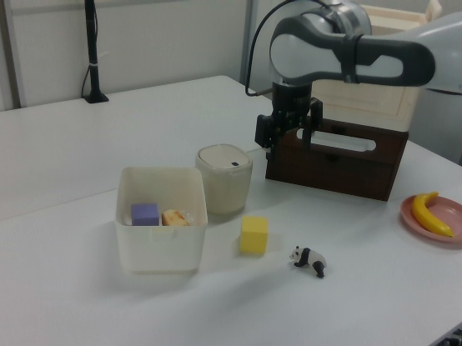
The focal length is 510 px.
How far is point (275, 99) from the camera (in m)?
0.948
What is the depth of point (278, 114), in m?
0.959
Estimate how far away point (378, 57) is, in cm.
67.1
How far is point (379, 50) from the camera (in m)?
0.666
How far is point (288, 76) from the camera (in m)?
0.776
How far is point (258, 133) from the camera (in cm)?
98.1
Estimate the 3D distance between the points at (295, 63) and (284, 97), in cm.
18.1
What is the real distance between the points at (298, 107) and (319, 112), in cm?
8.8
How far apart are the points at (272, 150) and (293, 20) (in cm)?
30.7
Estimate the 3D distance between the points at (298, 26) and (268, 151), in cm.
31.0
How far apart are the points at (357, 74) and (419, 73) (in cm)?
8.6
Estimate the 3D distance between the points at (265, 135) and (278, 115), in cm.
4.4
